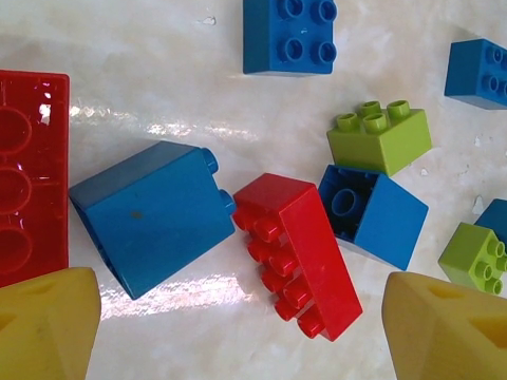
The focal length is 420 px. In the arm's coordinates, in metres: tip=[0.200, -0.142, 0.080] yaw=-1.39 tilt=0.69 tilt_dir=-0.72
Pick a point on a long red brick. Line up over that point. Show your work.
Long red brick: pixel (0, 184)
Going straight down, the gripper lands at: (173, 248)
Offset right in the image ≈ -0.045 m
Offset up in the image ≈ 0.021 m
Image right, in the arm's axes = (cos(yaw), sin(yaw)) = (cos(-1.39), sin(-1.39)) = (0.180, -0.984)
Image up, in the arm's axes = (-sin(yaw), cos(yaw)) = (0.984, 0.180)
Move = offset right × image right + offset up × image up = -0.045 × (0.180, -0.984) + 0.021 × (0.984, 0.180) = (0.013, 0.048) m
Target = tip + move = (0.200, -0.142) + (0.013, 0.048) = (0.213, -0.094) m
Distance to move = √(0.013² + 0.048²) = 0.050 m
Lined up already (within 0.02 m)? 0.050 ≥ 0.02, so no
